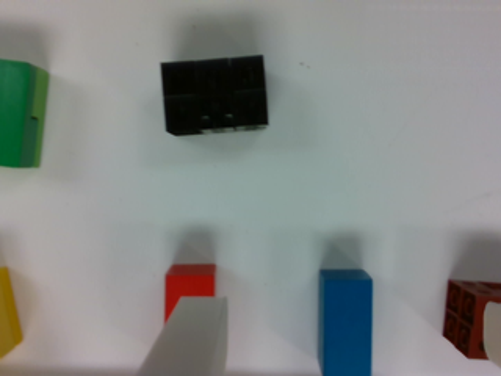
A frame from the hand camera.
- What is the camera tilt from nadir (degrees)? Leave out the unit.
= 1
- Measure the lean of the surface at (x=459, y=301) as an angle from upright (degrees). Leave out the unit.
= 2
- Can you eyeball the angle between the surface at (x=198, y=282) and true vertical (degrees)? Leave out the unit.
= 83
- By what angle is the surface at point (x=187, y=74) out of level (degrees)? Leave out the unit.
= 1
